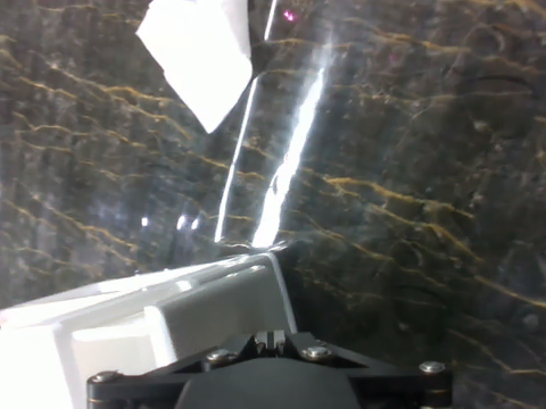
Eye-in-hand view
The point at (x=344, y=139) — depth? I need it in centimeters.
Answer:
36.9 centimeters.
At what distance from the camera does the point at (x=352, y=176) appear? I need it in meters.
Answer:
0.369 meters.
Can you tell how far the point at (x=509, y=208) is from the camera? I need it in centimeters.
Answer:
31.4 centimeters.
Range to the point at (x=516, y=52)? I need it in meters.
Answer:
0.304 meters.
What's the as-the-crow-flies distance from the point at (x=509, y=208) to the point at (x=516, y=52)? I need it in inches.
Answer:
3.7 inches.
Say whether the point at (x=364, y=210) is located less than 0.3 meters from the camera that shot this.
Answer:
No.
